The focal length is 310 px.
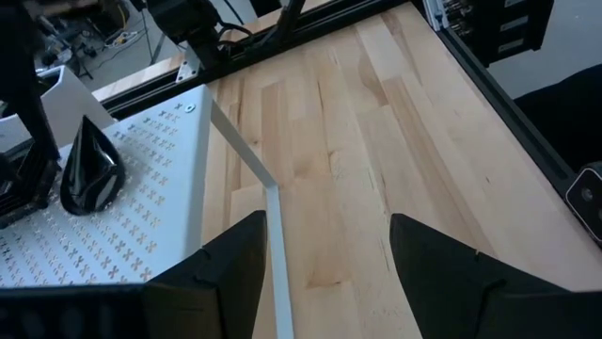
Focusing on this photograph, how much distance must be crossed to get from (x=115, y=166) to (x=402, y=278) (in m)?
0.21

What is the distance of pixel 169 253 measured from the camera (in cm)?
16.1

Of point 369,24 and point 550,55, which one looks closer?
point 369,24

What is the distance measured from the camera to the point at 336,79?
0.45m

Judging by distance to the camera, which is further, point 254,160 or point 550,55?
point 550,55

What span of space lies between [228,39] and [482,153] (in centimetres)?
53.9

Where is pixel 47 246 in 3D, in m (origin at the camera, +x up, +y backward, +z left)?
(-0.050, -0.205, 0.174)

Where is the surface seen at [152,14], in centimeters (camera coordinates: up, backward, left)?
(24.3, -46.5, 23.2)

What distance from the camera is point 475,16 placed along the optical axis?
1.741 ft

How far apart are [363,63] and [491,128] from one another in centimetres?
20.8

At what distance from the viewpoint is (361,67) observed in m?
0.44

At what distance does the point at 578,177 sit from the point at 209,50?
1.781 feet

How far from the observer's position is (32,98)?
175 millimetres

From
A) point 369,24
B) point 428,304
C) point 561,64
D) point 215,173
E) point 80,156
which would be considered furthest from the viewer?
point 561,64

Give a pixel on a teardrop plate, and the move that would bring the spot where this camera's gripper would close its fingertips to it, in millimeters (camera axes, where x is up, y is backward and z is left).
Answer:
(89, 169), offset (21, -99, 158)

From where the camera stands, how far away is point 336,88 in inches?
17.20

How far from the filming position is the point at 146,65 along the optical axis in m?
3.15

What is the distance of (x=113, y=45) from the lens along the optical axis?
12.831ft
